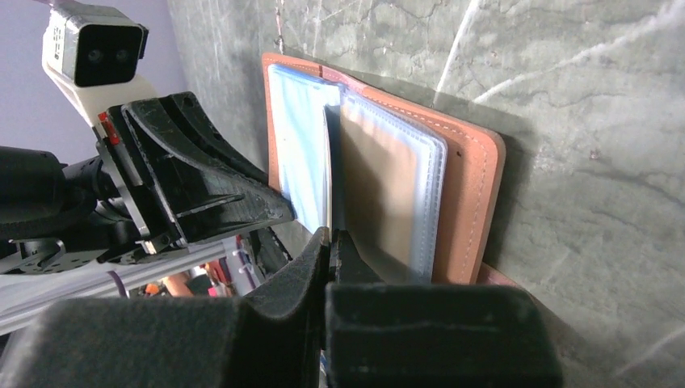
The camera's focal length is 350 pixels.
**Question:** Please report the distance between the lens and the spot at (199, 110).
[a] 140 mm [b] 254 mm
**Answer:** [b] 254 mm

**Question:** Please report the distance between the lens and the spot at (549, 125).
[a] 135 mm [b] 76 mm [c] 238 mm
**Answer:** [b] 76 mm

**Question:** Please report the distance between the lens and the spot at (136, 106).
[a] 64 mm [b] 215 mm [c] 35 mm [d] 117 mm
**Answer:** [b] 215 mm

